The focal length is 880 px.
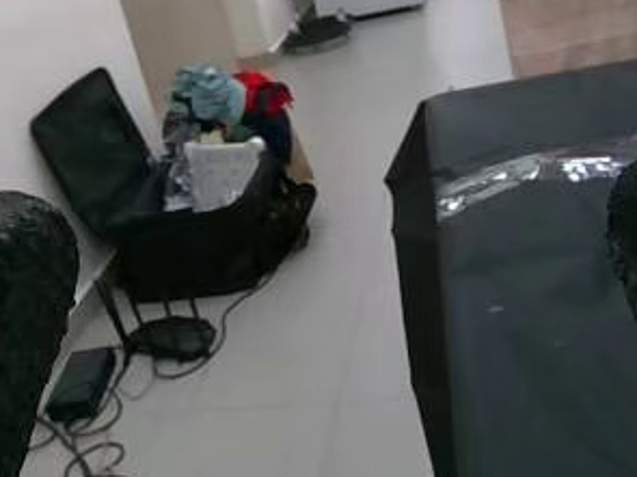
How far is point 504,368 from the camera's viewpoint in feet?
1.417

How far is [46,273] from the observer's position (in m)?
0.092

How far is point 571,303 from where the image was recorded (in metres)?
0.462

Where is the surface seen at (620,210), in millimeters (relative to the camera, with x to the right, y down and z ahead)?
(34, -3, 101)

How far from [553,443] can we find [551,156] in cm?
27.5

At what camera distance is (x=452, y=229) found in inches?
21.99

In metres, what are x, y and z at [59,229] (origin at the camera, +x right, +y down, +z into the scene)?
(-0.029, -0.001, 0.097)

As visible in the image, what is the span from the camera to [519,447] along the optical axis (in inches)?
15.15

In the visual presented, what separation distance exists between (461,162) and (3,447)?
0.574 m

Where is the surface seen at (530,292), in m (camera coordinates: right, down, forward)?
(0.113, 0.027, 0.477)

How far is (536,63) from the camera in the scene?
1234mm

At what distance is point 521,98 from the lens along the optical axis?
71.8 cm

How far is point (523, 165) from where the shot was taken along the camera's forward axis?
60.7 centimetres

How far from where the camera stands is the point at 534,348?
0.438 meters
